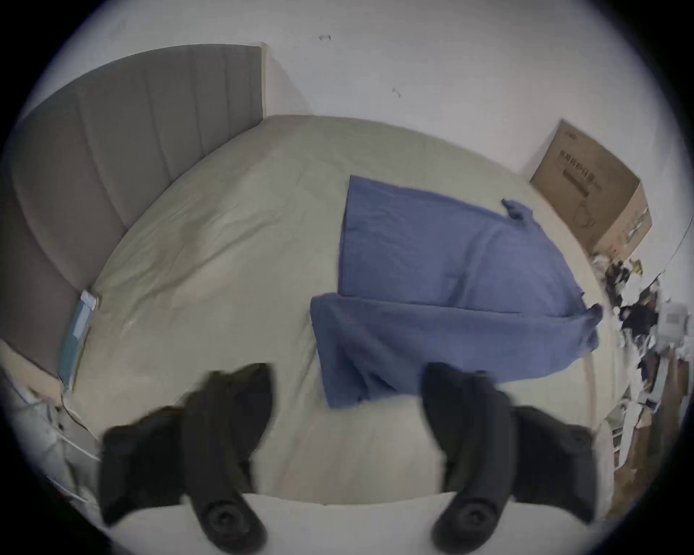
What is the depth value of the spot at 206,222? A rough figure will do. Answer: Around 266 mm
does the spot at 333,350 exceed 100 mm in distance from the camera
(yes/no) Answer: Yes
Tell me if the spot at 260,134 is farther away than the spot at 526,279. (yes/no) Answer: Yes
